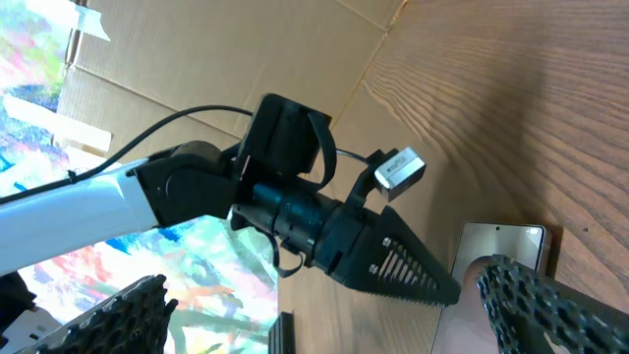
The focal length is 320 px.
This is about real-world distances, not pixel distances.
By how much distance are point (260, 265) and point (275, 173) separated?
796 mm

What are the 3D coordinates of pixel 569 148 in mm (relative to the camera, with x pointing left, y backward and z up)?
(-195, -238, 20)

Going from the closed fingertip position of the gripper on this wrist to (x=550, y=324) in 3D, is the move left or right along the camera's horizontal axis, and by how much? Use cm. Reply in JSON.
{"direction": "right", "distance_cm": 5.0}

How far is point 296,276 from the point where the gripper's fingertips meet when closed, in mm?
566

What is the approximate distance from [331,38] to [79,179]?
587 millimetres

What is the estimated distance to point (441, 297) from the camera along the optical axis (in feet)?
0.735

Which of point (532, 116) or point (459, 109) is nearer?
point (532, 116)

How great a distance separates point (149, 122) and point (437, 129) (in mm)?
662

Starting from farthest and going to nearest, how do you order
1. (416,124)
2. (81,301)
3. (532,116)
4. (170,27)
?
1. (81,301)
2. (170,27)
3. (416,124)
4. (532,116)

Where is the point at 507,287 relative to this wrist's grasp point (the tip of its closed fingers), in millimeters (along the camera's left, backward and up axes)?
(-49, 16, 7)

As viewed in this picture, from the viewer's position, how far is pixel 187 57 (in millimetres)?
699

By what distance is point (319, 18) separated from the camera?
0.679 m

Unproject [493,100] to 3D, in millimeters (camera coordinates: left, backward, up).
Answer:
(-190, -330, 78)

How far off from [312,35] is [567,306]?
71.4 cm

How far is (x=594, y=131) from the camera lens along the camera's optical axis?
0.744 feet

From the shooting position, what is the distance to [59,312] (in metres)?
1.032

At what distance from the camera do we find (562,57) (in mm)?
274

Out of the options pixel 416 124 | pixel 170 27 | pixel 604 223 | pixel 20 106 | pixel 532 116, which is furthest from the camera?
pixel 20 106

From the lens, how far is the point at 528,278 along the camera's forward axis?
0.076 meters

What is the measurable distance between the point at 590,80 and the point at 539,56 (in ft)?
0.217

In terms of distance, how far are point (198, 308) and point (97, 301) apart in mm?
316

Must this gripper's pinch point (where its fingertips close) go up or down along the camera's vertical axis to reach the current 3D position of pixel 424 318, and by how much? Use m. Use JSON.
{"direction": "down", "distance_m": 0.101}

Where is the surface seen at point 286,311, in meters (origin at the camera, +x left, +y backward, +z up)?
(0.048, -0.614, -0.262)

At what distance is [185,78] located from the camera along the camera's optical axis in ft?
2.359

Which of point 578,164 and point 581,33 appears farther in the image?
point 581,33

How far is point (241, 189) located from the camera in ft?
0.890

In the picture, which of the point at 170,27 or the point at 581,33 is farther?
the point at 170,27
